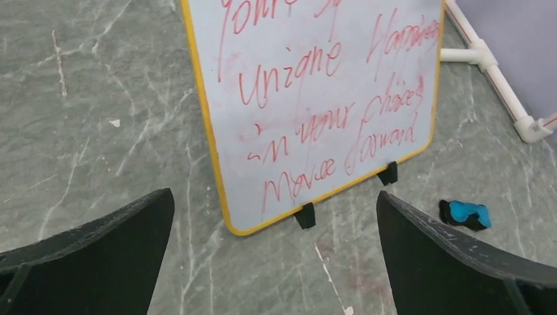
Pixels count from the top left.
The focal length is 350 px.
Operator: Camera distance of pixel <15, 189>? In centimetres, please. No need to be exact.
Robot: about 36 cm
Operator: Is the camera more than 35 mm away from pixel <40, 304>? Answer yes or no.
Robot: yes
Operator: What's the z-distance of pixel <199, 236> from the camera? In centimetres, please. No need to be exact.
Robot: about 39 cm
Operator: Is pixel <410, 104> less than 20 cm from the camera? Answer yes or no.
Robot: no
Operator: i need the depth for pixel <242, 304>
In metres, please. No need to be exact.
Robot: about 0.37 m
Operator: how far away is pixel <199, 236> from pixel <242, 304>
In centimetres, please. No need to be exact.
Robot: about 9 cm
